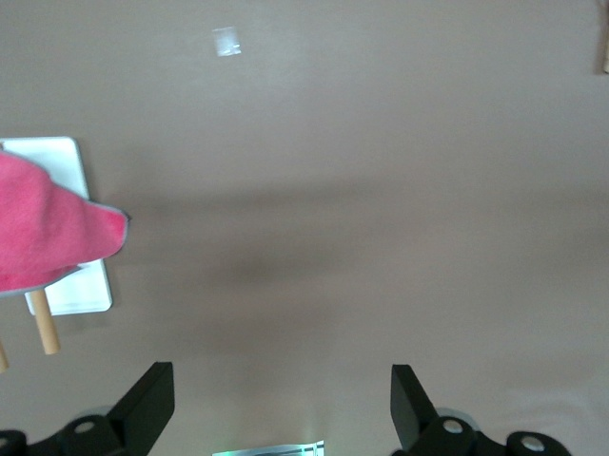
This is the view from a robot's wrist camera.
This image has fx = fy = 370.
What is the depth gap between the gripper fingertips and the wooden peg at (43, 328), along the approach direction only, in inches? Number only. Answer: 9.6
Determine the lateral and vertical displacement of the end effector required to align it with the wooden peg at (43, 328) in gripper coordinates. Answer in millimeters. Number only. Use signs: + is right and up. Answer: [-289, -68]
